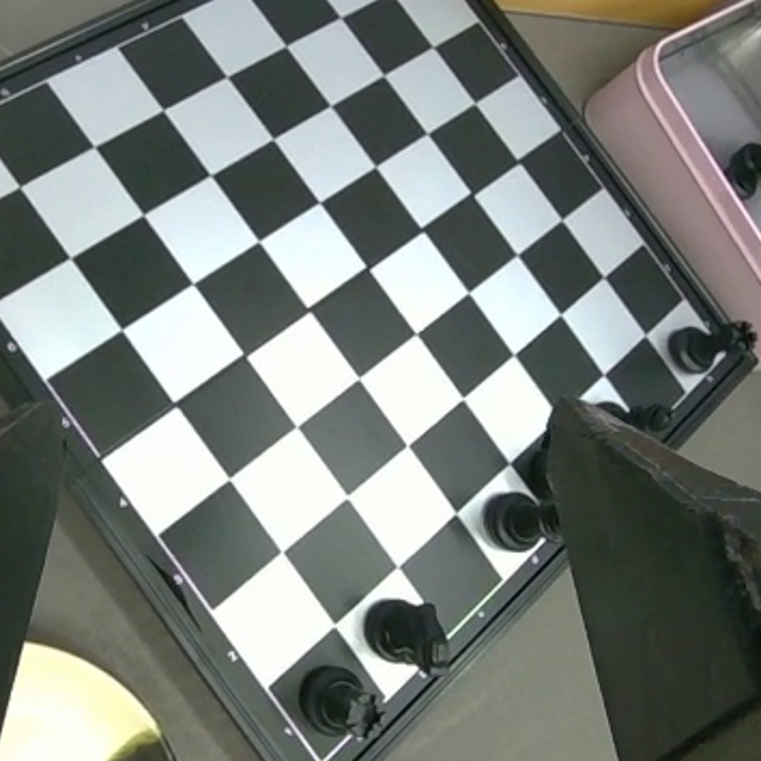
fingers to the board at (297, 233) forward along the approach axis: 18.5 cm.
the black chessman at (336, 706) side-to-side offset from the gripper axis: 1.3 cm to the right.
axial distance tip to the black chessman at (336, 706): 0.7 cm.
